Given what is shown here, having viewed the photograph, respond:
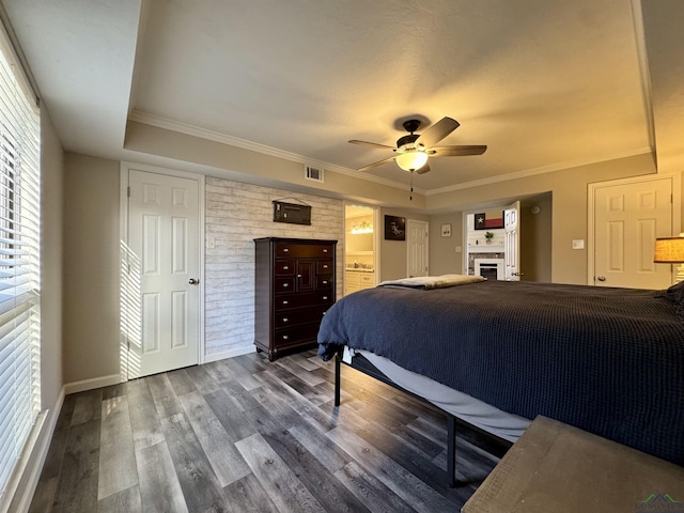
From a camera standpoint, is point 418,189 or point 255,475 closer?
point 255,475

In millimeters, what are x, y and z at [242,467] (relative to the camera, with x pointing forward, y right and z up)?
(1523, -544, -1148)

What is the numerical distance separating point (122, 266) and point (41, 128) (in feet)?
4.32

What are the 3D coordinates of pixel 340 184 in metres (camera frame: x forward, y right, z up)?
(3.86, -0.02, 0.99)

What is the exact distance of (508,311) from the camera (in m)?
1.29

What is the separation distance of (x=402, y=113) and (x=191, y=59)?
1564mm

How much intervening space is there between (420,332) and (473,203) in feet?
12.0

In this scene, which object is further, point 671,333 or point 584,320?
point 584,320

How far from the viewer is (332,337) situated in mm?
2020

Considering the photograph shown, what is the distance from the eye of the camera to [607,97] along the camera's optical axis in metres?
2.09

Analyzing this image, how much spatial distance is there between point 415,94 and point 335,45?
74 cm

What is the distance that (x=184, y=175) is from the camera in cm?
291

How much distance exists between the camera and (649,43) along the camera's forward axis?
4.27 ft

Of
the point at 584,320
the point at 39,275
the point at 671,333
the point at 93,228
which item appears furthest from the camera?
the point at 93,228

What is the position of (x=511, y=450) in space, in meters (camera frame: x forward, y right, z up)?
(0.85, 0.51, -0.59)

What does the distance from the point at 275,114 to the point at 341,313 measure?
1.77m

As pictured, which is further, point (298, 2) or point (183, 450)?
point (183, 450)

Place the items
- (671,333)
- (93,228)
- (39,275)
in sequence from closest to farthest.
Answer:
(671,333)
(39,275)
(93,228)

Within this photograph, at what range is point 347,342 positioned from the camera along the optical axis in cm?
192

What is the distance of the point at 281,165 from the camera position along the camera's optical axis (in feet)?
10.7

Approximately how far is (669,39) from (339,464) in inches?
102

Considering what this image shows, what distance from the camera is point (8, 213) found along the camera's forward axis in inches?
53.1

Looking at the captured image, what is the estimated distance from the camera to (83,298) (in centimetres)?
245
